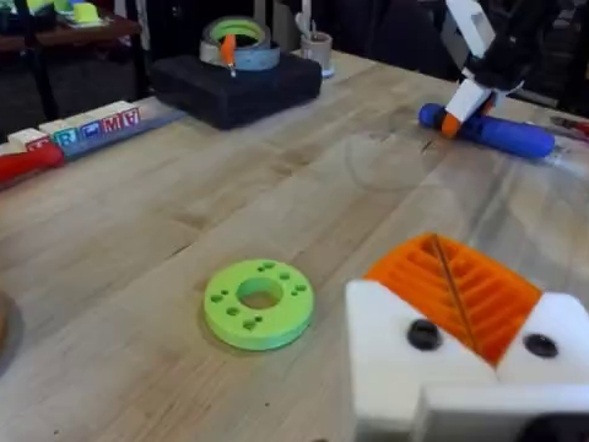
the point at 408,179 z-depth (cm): 57.8
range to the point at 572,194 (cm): 57.4
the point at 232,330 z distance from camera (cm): 33.6
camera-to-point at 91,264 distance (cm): 41.3
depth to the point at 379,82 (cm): 88.5
